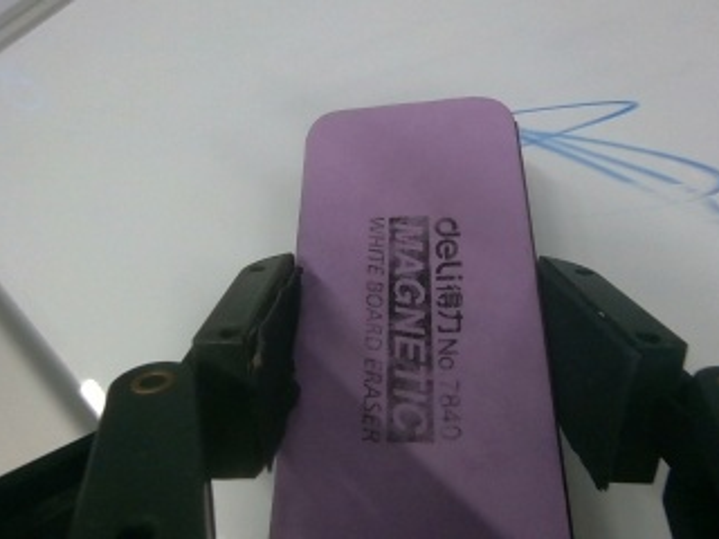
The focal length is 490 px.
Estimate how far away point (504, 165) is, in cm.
9.5
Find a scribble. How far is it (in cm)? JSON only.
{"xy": [675, 178], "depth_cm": 13.6}
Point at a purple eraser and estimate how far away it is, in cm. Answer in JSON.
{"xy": [421, 457], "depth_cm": 7.8}
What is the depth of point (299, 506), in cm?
7.9
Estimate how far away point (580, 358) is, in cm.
7.7
